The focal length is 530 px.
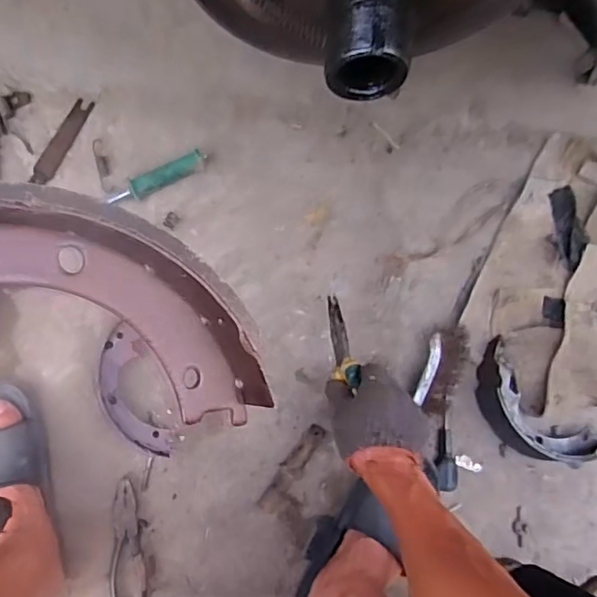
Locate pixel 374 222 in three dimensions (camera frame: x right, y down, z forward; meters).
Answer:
(0.093, -0.096, 0.765)

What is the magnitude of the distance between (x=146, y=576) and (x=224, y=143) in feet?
1.872

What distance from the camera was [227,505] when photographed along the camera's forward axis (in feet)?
2.184

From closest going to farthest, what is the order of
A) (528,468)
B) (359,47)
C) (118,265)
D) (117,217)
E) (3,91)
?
(117,217)
(118,265)
(359,47)
(3,91)
(528,468)

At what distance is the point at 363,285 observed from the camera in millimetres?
749

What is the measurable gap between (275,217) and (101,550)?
19.24 inches

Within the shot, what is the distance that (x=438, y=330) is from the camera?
0.746 meters

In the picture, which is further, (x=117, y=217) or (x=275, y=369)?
(x=275, y=369)

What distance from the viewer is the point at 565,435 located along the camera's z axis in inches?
30.46

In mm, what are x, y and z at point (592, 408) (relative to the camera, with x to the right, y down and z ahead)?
(404, 164, 821)

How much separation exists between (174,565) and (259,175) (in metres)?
0.522

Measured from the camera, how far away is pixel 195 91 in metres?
0.722

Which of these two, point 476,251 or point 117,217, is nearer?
point 117,217

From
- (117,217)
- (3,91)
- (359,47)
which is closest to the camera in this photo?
(117,217)

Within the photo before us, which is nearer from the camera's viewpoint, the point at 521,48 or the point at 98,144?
the point at 98,144

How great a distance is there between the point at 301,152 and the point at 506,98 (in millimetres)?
296

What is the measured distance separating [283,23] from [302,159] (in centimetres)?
34.6

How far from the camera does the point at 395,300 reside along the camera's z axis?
75.2 cm

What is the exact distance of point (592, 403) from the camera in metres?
0.780

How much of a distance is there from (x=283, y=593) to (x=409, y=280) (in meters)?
0.446

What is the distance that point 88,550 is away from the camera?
610 mm

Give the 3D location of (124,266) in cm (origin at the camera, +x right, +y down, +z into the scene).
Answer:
(-6.8, -1.2, 19.9)

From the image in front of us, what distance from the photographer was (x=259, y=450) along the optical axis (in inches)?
26.84
